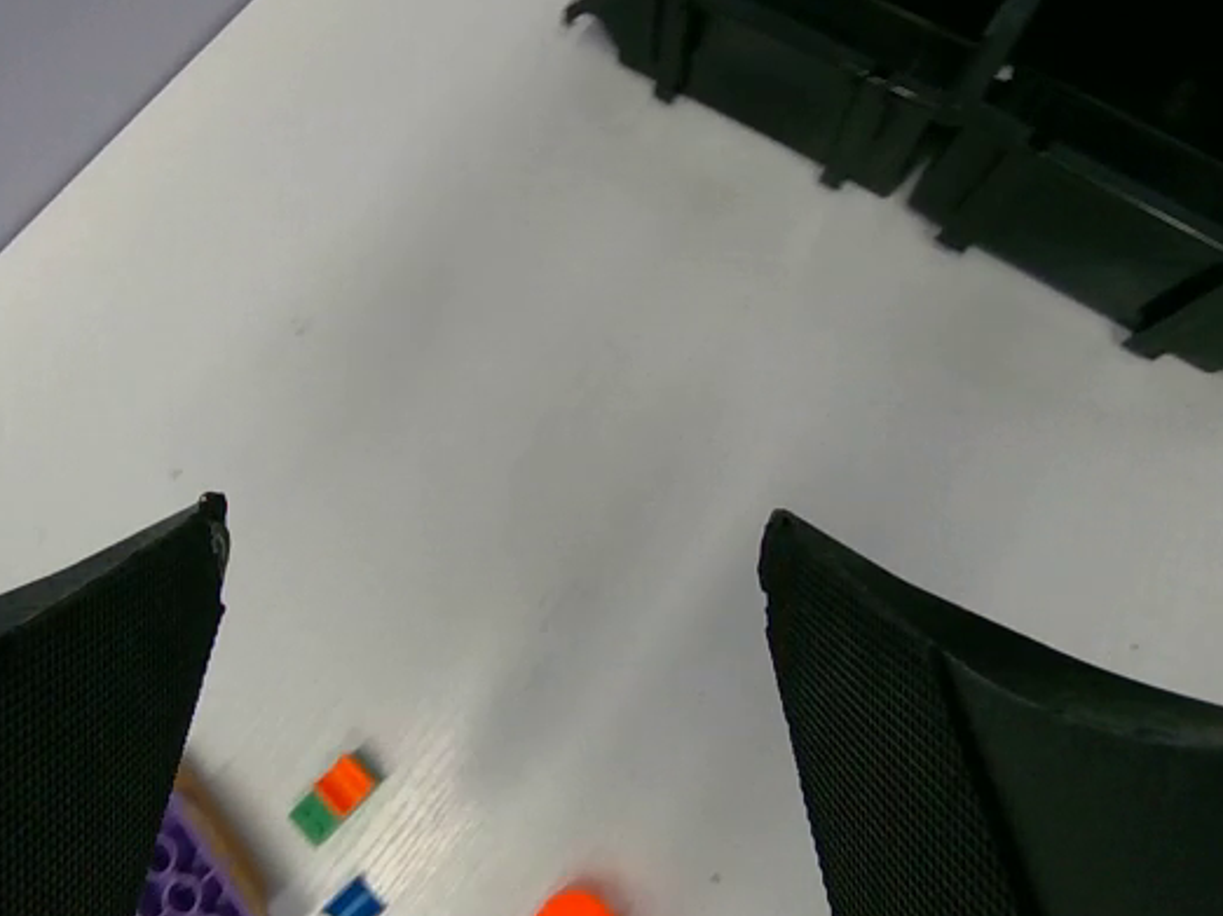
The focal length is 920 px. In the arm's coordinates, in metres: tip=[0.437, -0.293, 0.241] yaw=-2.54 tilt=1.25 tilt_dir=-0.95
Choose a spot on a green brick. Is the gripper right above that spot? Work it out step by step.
Green brick: at (312, 818)
Spot straight below the gripper: (554, 666)
Error right in the picture ≈ -0.090 m
Error up in the picture ≈ -0.056 m
Picture right, in the arm's axes = (cos(yaw), sin(yaw)) = (cos(-2.54), sin(-2.54)) = (-0.824, -0.566)
Picture up, in the arm's axes = (-sin(yaw), cos(yaw)) = (0.566, -0.824)
Move = error right × picture right + error up × picture up = -0.090 × (-0.824, -0.566) + (-0.056) × (0.566, -0.824) = (0.042, 0.097) m
Goal = tip + move = (0.437, -0.293) + (0.042, 0.097) = (0.479, -0.196) m
Length of the move = √(0.042² + 0.097²) = 0.106 m
Lined up (within 0.02 m)? 0.106 ≥ 0.02, so no
